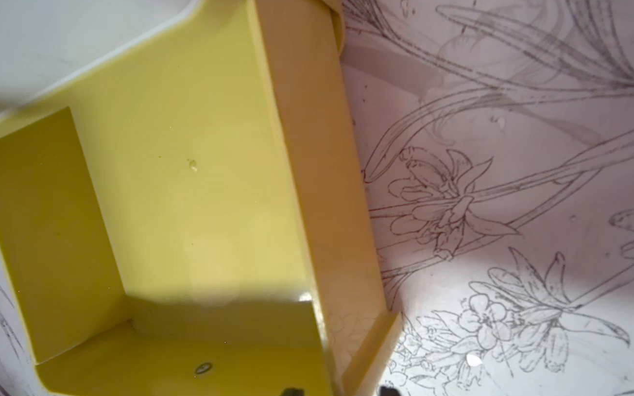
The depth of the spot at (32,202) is 0.202 m.
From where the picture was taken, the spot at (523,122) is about 0.114 m away.
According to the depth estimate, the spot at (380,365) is 0.116 m from the camera.
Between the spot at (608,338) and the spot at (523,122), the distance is 0.080 m.
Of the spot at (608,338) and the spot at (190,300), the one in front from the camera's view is the spot at (608,338).
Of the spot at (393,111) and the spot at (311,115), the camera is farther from the spot at (393,111).
